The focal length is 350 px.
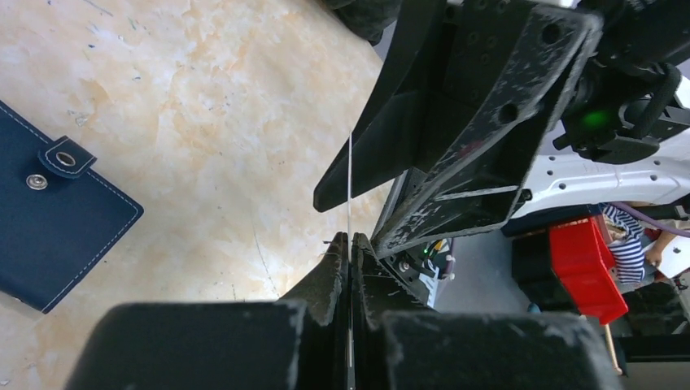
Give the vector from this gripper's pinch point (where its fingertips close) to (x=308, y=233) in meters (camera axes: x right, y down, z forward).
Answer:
(-0.042, 0.019, 0.205)

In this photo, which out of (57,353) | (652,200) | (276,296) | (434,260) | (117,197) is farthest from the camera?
(434,260)

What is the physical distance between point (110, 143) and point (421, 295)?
0.371 metres

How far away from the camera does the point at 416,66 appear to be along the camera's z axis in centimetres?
17.2

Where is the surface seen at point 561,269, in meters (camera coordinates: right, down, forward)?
(0.392, 0.139, 0.649)

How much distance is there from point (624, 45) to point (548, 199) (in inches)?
8.88

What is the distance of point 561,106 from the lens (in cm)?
15.3

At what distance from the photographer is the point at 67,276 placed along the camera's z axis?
7.52 inches

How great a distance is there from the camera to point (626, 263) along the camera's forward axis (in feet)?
2.343

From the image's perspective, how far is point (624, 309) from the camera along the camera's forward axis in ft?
2.098

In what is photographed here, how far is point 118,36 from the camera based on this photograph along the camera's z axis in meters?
0.275

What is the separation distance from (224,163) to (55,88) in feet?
0.406

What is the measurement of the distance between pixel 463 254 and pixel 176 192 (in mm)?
461

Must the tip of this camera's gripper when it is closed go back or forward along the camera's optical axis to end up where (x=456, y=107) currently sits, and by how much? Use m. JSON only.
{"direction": "forward", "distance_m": 0.033}

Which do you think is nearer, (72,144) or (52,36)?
(72,144)

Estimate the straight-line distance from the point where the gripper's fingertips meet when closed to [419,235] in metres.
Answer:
0.035

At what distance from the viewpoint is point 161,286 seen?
0.788ft

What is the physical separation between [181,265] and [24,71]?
159mm

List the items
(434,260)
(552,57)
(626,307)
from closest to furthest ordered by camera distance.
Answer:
(552,57) → (434,260) → (626,307)

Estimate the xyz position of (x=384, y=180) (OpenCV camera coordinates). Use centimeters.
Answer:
(1.9, -0.8, 20.3)

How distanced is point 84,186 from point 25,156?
0.031 m

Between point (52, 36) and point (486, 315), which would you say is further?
point (52, 36)

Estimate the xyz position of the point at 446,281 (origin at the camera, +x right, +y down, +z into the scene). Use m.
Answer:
(0.140, 0.127, 0.514)

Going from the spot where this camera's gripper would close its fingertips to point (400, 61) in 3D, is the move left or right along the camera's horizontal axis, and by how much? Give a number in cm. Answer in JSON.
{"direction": "right", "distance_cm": 2.5}

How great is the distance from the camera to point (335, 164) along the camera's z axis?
17.2cm

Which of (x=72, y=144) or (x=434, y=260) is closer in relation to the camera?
(x=72, y=144)

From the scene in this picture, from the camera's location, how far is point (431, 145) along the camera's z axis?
202 millimetres
